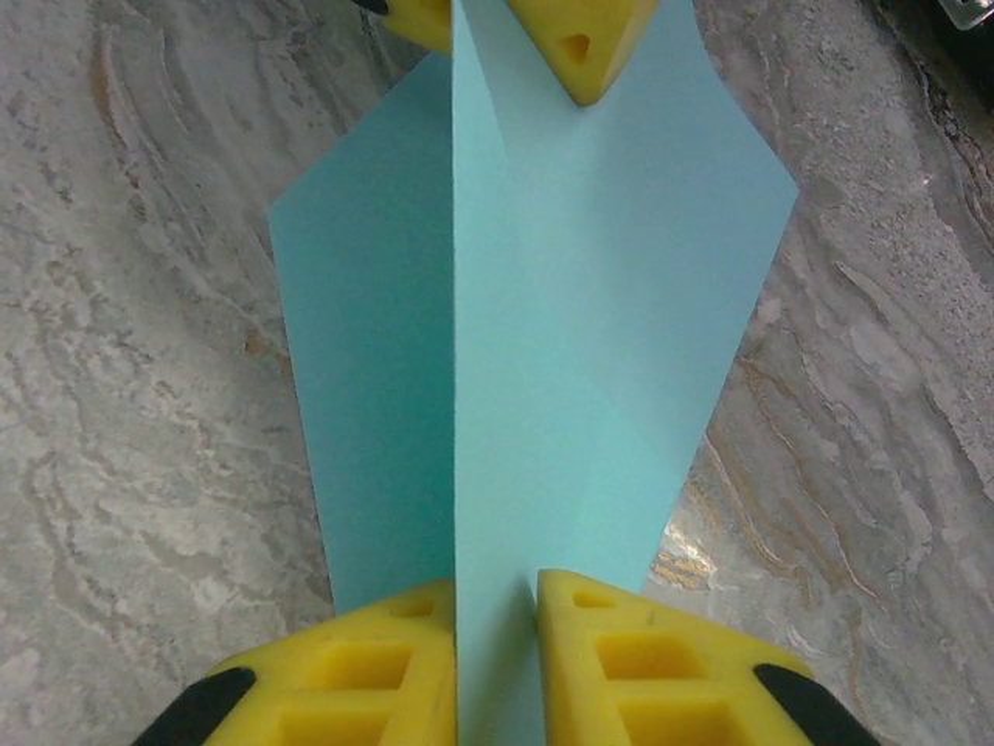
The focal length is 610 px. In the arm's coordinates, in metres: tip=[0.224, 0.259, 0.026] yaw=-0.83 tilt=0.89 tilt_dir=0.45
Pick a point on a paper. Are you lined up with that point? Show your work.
Paper: pixel (606, 280)
Where the gripper would land if lowered vertically: (506, 603)
Gap right in the image ≈ 0.021 m
Gap up in the image ≈ 0.060 m
Image right, in the arm's axes = (cos(yaw), sin(yaw)) = (cos(-0.83), sin(-0.83)) = (0.675, -0.738)
Image up, in the arm's axes = (-sin(yaw), cos(yaw)) = (0.738, 0.675)
Move = gap right · image right + gap up · image up = 0.021 · (0.675, -0.738) + 0.060 · (0.738, 0.675) = (0.058, 0.025) m
Target = tip + move = (0.224, 0.259) + (0.058, 0.025) = (0.282, 0.284) m
Distance to move = √(0.058² + 0.025²) = 0.063 m
Lined up (within 0.02 m)? 0.063 ≥ 0.02, so no
